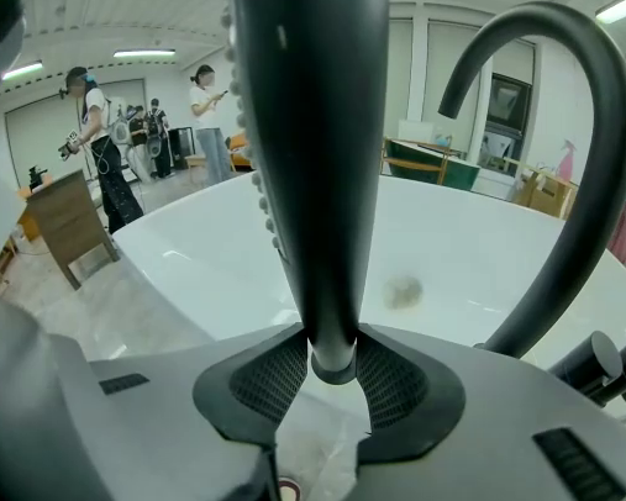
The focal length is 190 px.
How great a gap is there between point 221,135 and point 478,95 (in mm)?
3332

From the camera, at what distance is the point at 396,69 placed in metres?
1.723

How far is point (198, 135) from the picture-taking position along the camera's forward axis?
1663mm

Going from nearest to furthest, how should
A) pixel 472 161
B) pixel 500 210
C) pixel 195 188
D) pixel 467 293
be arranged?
pixel 500 210, pixel 467 293, pixel 472 161, pixel 195 188

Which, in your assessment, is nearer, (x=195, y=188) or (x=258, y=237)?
(x=258, y=237)

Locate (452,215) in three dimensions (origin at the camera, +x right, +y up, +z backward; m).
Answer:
(0.493, 0.118, -0.545)

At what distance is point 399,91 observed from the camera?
74.67 inches

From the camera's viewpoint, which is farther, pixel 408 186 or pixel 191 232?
pixel 408 186

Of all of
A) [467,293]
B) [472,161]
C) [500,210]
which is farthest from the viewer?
[472,161]

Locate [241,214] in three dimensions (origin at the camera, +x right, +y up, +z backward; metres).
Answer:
(-0.256, 0.125, -0.640)

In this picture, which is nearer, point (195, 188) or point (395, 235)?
point (395, 235)

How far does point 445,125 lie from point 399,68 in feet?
3.422

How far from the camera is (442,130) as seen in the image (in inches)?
74.44

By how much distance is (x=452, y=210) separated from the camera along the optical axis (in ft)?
1.775

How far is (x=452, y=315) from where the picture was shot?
60.4cm

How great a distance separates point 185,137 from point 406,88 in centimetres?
462.1

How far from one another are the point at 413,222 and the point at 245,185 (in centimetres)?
64.4

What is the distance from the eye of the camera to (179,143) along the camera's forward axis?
3.476m

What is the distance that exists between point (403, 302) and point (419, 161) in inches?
67.97

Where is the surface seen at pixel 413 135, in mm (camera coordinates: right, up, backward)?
(905, 1058, -1367)

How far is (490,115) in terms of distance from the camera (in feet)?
4.686

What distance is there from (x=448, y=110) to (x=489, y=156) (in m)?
3.024

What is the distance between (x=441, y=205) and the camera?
0.555 metres
